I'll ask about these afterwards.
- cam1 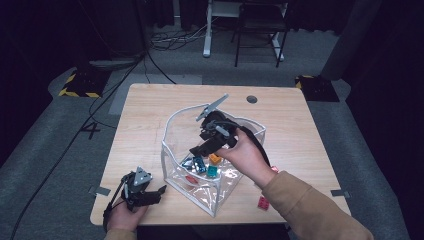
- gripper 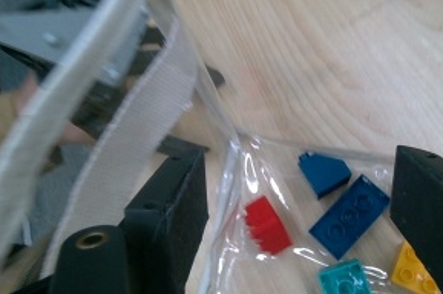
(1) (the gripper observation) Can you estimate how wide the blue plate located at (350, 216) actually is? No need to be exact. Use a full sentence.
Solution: The blue plate located at (350, 216) is approximately 3cm in width.
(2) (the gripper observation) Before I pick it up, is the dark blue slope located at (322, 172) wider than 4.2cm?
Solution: no
